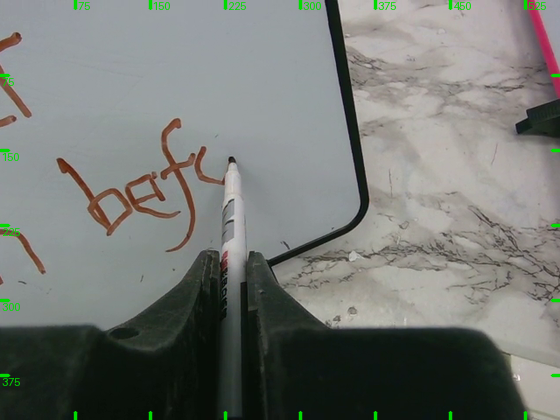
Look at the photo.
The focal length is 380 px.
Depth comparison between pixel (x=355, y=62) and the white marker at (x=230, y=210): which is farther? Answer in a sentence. As for pixel (x=355, y=62) and the white marker at (x=230, y=210), the farther away is pixel (x=355, y=62).
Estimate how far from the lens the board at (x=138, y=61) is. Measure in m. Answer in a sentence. The picture puts the board at (x=138, y=61) at a depth of 0.159 m.
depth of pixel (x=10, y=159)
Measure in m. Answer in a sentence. The estimated depth of pixel (x=10, y=159) from the camera is 0.160 m.
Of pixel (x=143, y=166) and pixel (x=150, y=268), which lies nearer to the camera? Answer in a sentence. Measured from the camera, the closer of pixel (x=143, y=166) and pixel (x=150, y=268) is pixel (x=143, y=166).
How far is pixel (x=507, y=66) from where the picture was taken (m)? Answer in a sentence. The distance between the camera and pixel (x=507, y=66) comes out to 0.326 m.
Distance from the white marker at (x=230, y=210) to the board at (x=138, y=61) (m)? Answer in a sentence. The estimated distance from the white marker at (x=230, y=210) to the board at (x=138, y=61) is 0.075 m.
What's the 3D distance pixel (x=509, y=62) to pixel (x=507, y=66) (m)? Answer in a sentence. The distance from pixel (x=509, y=62) to pixel (x=507, y=66) is 0.004 m.
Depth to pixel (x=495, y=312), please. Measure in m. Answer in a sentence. From the lens, pixel (x=495, y=312) is about 0.261 m away.
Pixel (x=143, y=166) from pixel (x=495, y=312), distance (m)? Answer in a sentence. The actual distance between pixel (x=143, y=166) and pixel (x=495, y=312) is close to 0.240 m.
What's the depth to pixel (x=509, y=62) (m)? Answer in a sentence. Relative to the camera, pixel (x=509, y=62) sits at a depth of 0.327 m.
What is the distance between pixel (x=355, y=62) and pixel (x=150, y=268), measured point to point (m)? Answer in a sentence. Between pixel (x=355, y=62) and pixel (x=150, y=268), the distance is 0.237 m.
